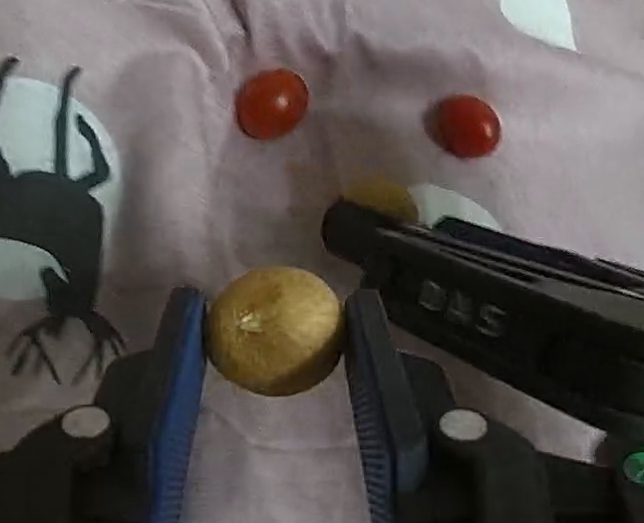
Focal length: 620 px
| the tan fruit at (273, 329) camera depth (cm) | 11.1 |
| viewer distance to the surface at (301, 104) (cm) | 23.3 |
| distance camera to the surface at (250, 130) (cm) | 23.2 |
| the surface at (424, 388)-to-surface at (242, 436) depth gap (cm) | 7.4 |
